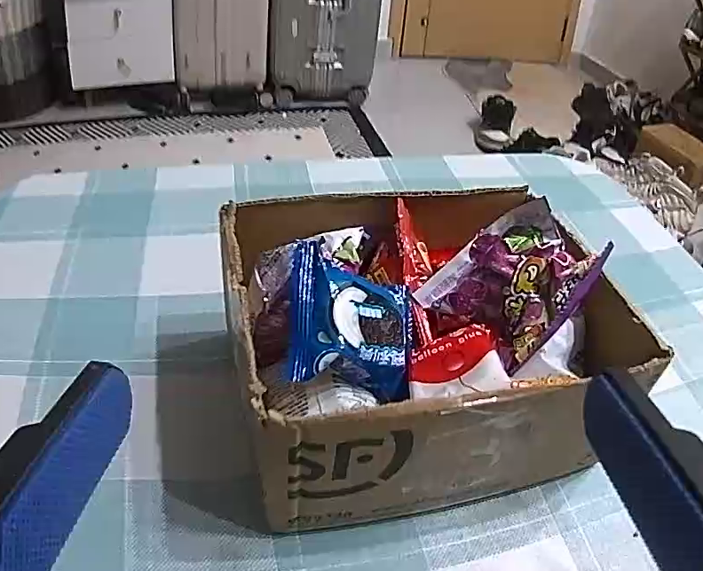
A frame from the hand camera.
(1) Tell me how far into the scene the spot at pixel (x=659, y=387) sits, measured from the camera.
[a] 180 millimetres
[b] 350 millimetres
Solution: b
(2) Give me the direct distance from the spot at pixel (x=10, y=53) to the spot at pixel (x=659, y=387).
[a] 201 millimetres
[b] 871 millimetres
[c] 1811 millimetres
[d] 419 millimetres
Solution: c
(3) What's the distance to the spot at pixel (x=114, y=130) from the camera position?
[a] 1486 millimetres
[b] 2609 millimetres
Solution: a
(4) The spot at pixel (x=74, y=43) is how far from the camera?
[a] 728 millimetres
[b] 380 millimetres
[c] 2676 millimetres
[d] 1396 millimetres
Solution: d
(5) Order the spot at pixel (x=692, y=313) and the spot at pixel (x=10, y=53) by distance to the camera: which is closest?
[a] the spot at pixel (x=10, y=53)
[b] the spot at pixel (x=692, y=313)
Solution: b
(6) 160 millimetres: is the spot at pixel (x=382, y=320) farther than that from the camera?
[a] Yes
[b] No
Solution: a
